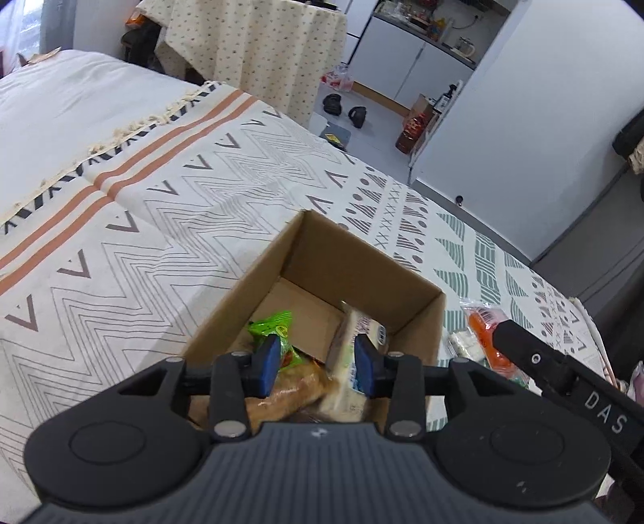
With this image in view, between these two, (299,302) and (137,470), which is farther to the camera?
(299,302)

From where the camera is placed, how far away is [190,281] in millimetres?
291

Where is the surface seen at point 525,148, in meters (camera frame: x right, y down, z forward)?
(1.061, -0.616, 1.165)

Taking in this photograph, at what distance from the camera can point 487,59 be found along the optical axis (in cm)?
103.7

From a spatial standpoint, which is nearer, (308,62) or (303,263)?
(303,263)

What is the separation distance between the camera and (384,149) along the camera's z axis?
5.676 feet

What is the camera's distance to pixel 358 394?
0.776ft

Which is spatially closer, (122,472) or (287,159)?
(122,472)

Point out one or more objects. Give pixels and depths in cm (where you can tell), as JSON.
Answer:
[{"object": "brown bread-like packet", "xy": [289, 395], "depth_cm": 21.1}, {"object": "green snack packet", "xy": [273, 327]}, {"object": "patterned bedspread", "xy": [160, 226], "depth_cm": 32.3}]

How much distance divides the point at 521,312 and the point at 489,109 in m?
1.19

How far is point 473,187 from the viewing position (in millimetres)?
1442

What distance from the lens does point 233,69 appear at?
1.891 feet

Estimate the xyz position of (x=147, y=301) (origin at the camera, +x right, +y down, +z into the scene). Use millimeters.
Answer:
(-166, 31, 259)

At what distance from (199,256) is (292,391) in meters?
0.18

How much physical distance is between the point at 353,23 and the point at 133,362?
10.643ft

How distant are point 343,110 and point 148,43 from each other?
4.610 feet

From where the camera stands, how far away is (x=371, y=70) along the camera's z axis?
2.16 m

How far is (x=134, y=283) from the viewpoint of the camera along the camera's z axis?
265 mm
